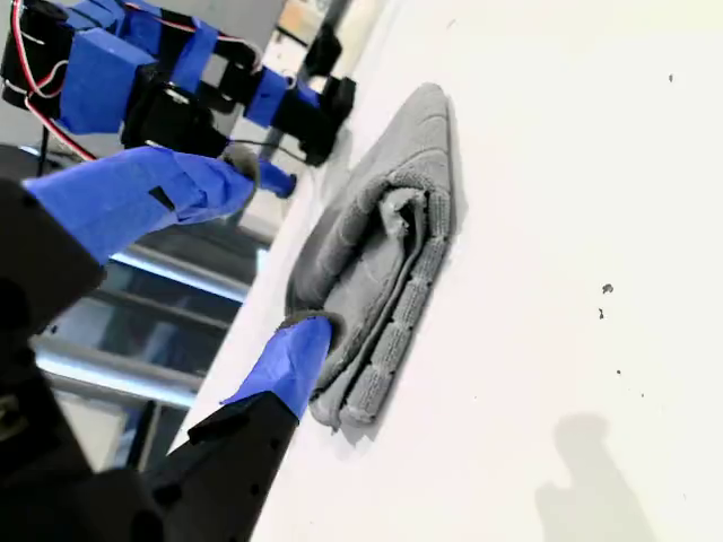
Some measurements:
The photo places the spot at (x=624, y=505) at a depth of 132 mm.
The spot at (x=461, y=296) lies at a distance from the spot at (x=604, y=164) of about 83 mm.
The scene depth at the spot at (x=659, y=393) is 135 mm.
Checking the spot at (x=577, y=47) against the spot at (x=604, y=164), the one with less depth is the spot at (x=604, y=164).
